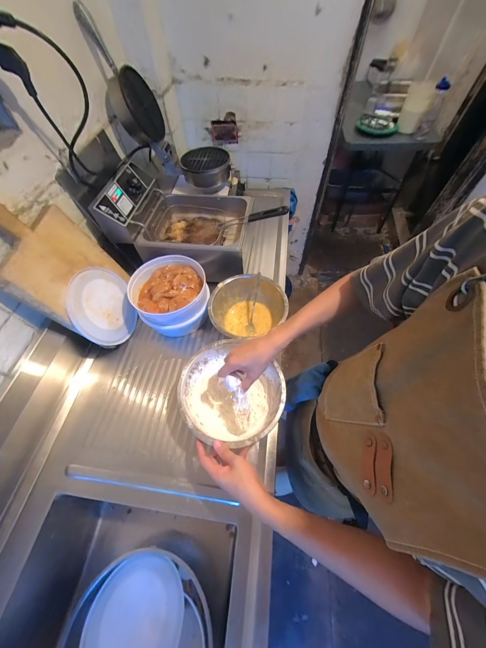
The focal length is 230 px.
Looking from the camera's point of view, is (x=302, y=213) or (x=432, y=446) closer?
(x=432, y=446)

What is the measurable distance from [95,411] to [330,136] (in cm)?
140.5

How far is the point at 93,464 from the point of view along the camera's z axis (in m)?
0.54

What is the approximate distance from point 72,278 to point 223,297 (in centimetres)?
37.9

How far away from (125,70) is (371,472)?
1.07 metres

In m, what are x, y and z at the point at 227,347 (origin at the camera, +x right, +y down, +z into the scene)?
(-0.037, 0.059, 0.573)

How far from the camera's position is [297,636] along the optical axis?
892 mm

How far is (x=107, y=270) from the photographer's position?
66.5 cm

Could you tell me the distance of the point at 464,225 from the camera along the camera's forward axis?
22.8cm

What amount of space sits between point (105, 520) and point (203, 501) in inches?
14.62

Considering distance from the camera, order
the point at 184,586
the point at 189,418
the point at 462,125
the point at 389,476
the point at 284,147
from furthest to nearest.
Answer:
the point at 462,125 > the point at 284,147 > the point at 184,586 > the point at 189,418 > the point at 389,476

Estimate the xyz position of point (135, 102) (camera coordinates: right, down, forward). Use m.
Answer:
(-0.333, -0.689, 0.724)

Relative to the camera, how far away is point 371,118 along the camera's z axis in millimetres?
1628

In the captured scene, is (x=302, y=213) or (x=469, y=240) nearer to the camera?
(x=469, y=240)

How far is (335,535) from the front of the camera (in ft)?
1.12

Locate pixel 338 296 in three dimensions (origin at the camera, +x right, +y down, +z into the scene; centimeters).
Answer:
(18.2, -5.2, 44.4)

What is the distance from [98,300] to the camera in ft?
2.00

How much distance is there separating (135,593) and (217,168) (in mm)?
1210

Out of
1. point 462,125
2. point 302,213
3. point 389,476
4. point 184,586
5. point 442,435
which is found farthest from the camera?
point 462,125

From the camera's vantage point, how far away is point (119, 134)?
76.6 centimetres

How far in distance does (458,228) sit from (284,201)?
996 mm

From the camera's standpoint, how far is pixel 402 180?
186.5 cm

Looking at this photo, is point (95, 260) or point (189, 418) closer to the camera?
point (189, 418)
